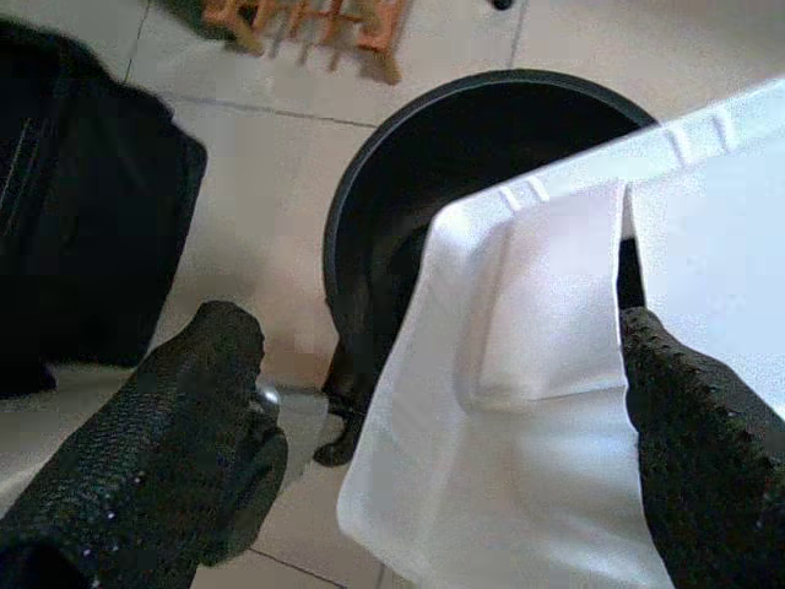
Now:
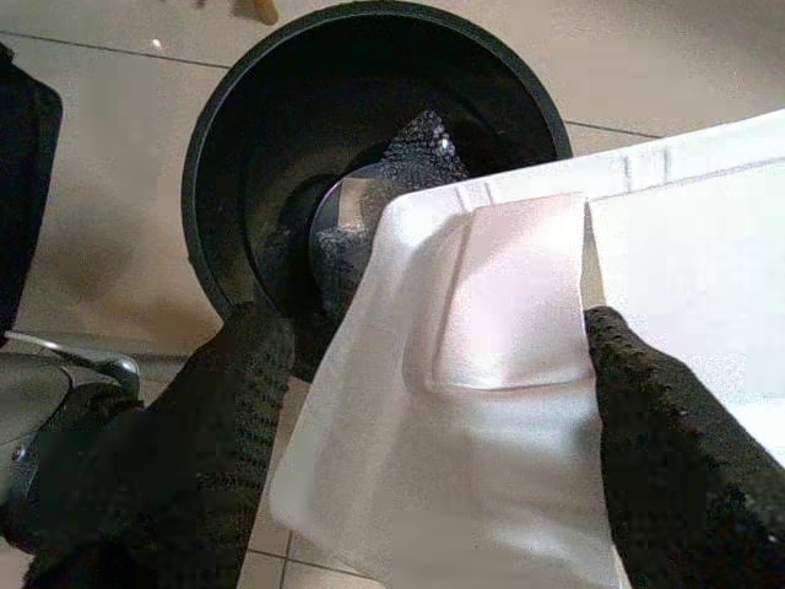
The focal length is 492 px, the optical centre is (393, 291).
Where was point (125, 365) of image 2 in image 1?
[269, 394]
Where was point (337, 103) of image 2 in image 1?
[463, 157]
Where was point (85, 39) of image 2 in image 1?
[231, 100]
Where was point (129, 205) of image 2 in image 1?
[255, 244]
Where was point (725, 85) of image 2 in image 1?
out of view
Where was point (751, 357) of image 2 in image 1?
out of view
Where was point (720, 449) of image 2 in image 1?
on the gripper
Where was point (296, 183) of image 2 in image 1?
[413, 229]
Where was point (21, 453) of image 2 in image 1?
hidden
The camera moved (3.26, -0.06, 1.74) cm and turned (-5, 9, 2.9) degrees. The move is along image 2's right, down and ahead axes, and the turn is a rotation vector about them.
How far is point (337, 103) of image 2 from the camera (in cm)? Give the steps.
Same point in image 1: (463, 157)
Lens distortion: small
With the camera's turn undone = (463, 157) rotated by (5, -9, -2.9) degrees = (378, 110)
Disparity in x = 378 − 337 = 41 px
Pixels from centre = 378 − 393 = -15 px
Depth = (focal length × move right − pixels from centre × move ahead) ÷ disparity = (492 × 3.26 − (-15) × 1.74) ÷ 41 = (1603.92 − (-26.1)) ÷ 41 = 1630.02 ÷ 41 = 39.8 cm
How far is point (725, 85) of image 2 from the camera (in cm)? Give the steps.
Same point in image 1: out of view, so can't triangulate
Depth ≈ 52.6 cm
